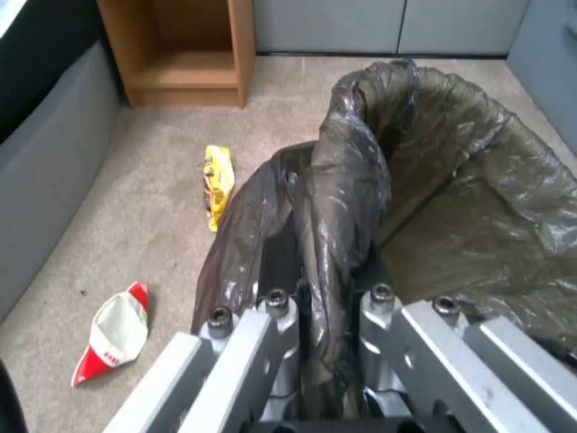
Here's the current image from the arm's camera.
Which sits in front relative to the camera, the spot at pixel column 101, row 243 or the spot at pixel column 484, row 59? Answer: The spot at pixel column 101, row 243.
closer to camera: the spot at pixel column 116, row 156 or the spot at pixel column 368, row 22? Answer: The spot at pixel column 116, row 156.
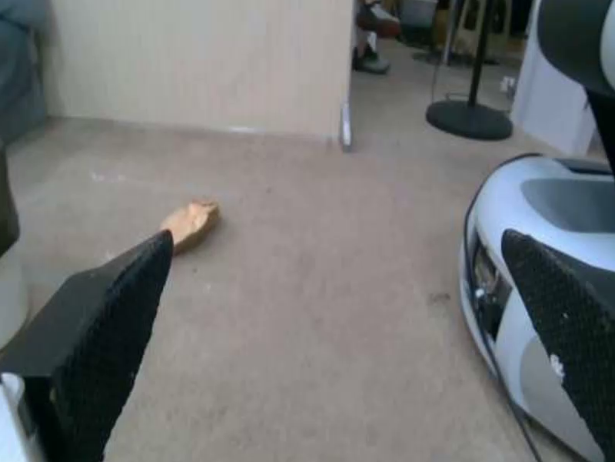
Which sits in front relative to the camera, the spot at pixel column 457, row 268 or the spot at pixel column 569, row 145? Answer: The spot at pixel column 457, row 268.
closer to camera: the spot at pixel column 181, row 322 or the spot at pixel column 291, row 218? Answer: The spot at pixel column 181, row 322.
